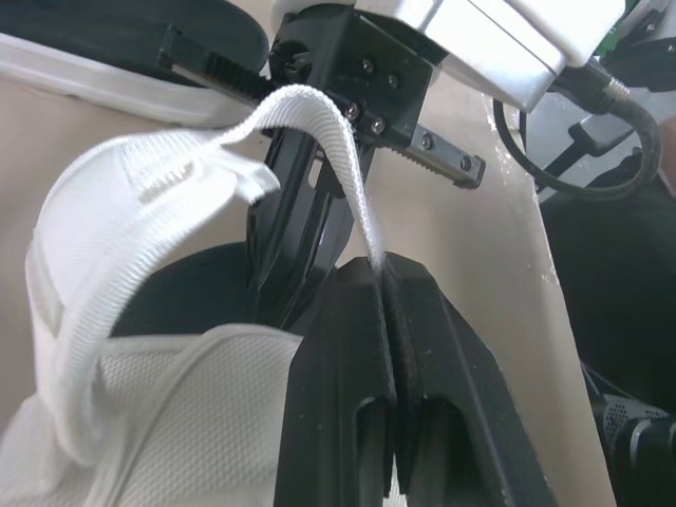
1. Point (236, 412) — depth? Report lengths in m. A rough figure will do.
~0.09 m
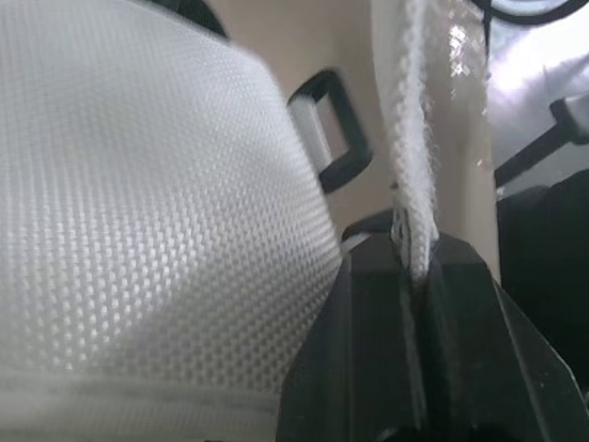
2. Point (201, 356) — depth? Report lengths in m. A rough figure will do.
~0.08 m
